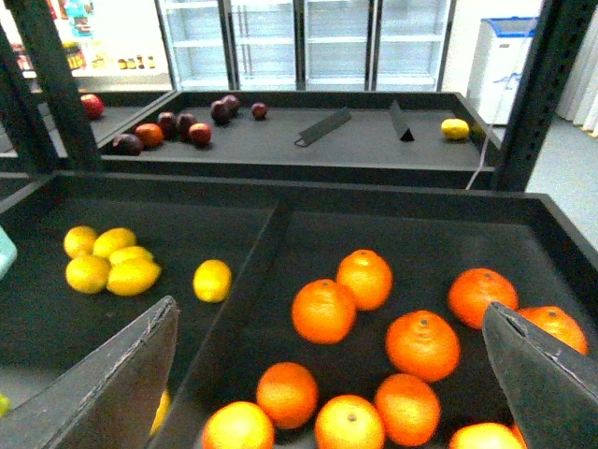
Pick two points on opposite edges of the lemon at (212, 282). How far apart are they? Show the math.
Physical size ~ 7.8 cm
Edges: (212, 259), (212, 302)
Size in the image = 302 - 259 = 43 px
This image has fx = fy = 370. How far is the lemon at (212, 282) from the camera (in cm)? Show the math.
Distance from the camera = focal length * physical size / size in the image = 370 * 7.8 / 43 = 67.1 cm
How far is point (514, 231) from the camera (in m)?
0.814
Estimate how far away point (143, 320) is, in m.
0.085
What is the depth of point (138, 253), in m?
0.713
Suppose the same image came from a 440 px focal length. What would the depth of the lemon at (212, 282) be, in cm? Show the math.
Distance from the camera = focal length * physical size / size in the image = 440 * 7.8 / 43 = 79.8 cm
